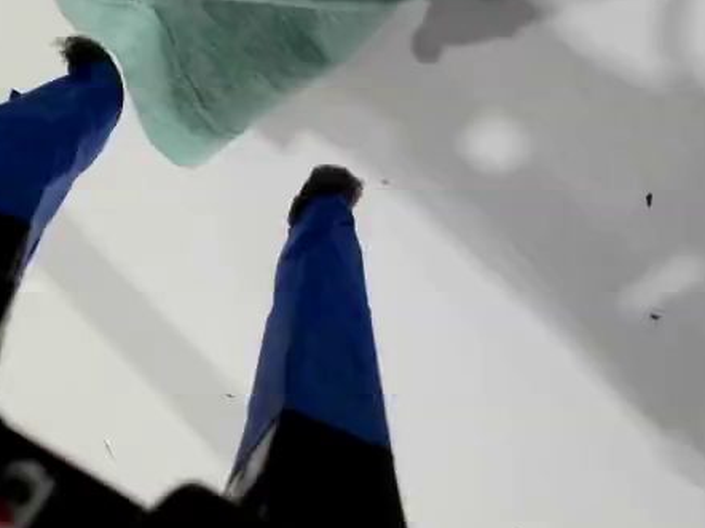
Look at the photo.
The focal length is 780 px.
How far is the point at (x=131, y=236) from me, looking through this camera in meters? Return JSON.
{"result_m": 0.211}
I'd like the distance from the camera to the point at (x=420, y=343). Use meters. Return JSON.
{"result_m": 0.191}
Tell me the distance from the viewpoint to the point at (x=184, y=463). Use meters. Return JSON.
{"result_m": 0.264}
